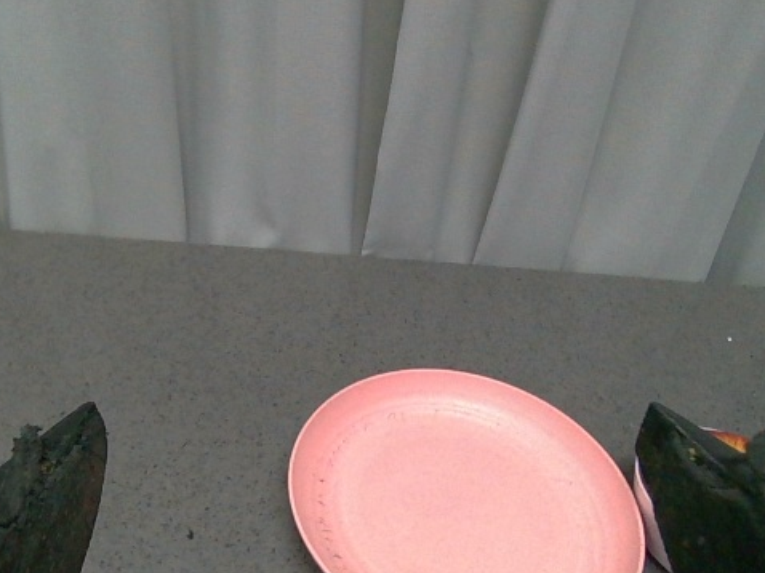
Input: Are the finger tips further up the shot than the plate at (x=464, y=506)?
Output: Yes.
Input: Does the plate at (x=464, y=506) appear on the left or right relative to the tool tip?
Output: I'm going with right.
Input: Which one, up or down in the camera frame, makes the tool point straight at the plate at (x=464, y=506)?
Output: Direction: down.
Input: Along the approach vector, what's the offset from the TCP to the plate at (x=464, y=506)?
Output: Looks like 8.8 inches.
